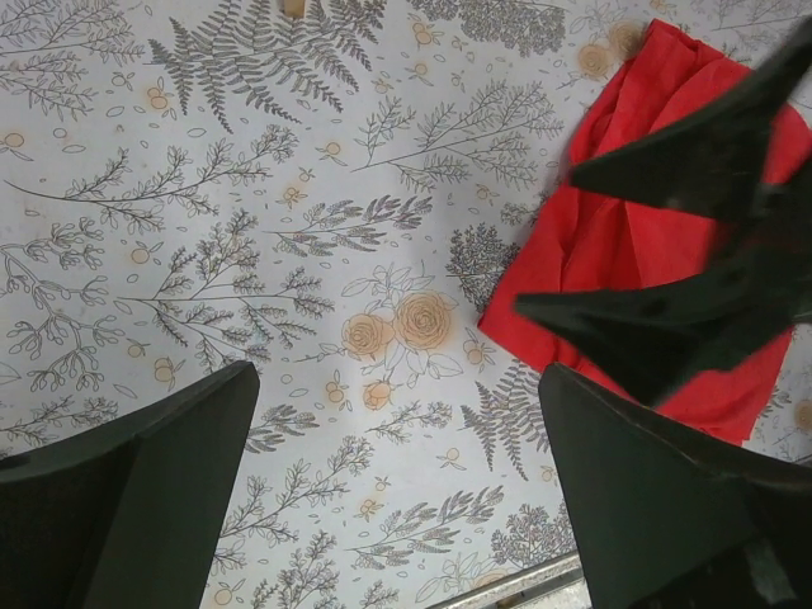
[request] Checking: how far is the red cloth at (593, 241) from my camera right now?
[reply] Approximately 350 millimeters.
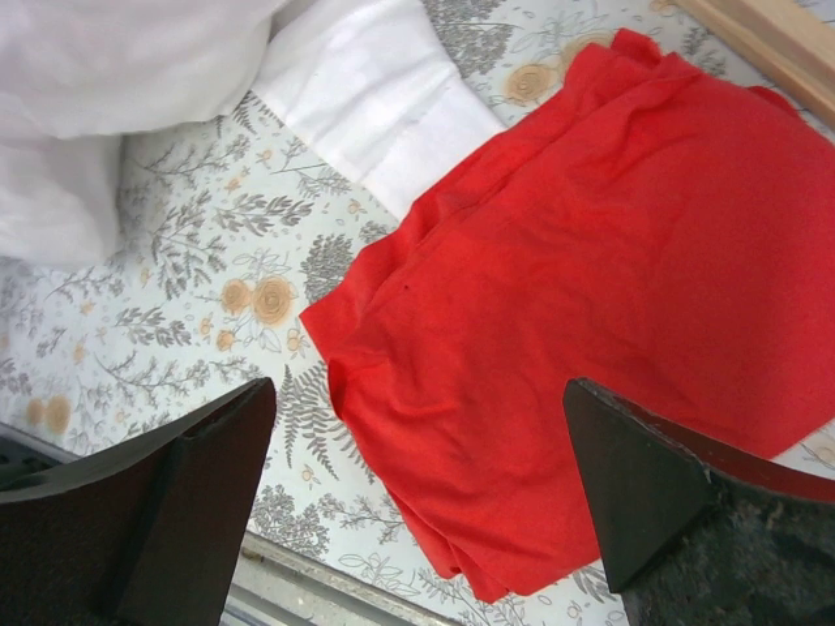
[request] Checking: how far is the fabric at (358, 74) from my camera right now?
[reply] Approximately 403 millimeters.
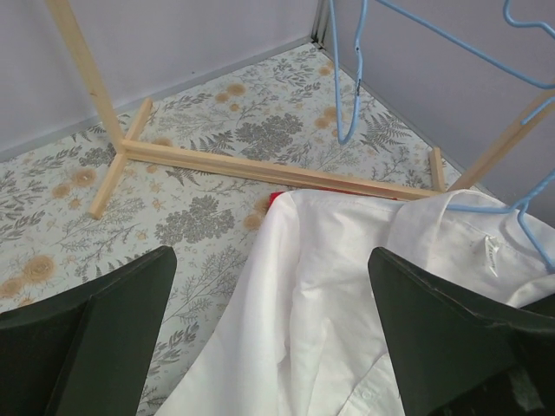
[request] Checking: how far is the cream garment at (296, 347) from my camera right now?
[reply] Approximately 375 millimeters.
